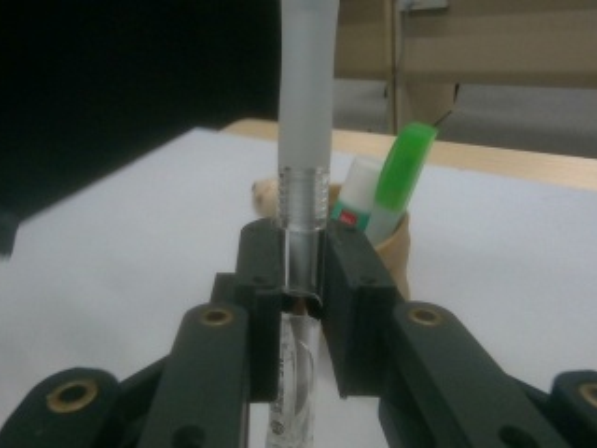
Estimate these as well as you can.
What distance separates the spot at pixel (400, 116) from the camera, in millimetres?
I'd say 1747 mm.
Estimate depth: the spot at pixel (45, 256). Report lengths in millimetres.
The spot at pixel (45, 256) sits about 377 mm away.
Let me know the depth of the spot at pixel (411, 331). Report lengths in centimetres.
6.7 cm from the camera.
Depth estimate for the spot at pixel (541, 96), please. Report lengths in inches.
Roughly 84.8 in.
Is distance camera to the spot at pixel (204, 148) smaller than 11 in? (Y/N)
N
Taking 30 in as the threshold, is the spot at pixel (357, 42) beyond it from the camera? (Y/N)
Y
